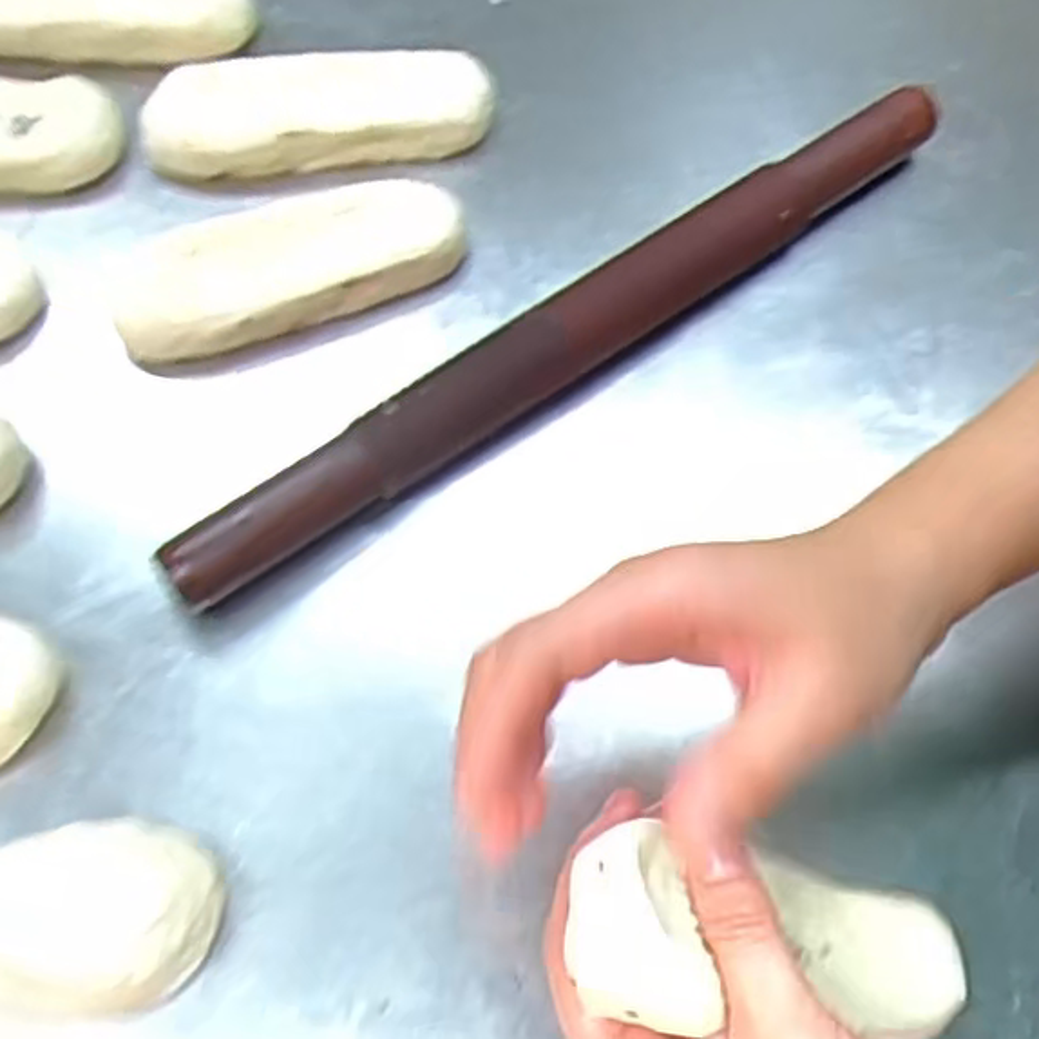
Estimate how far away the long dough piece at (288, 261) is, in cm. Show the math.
Edges: (110, 317), (464, 216)
Real span ≈ 15.8 cm
Span in pixels = √((464 - 110)² + (317 - 216)²) = 368 px
Focal length ≈ 1100 px
Depth = focal length × real span / span in pixels = 1100 × 15.8 / 368 = 47.2 cm
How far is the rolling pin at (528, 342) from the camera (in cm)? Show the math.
Edges: (170, 590), (934, 104)
Real span ≈ 37.5 cm
Span in pixels = √((934 - 170)² + (590 - 104)²) = 905 px
Depth = focal length × real span / span in pixels = 1100 × 37.5 / 905 = 45.6 cm
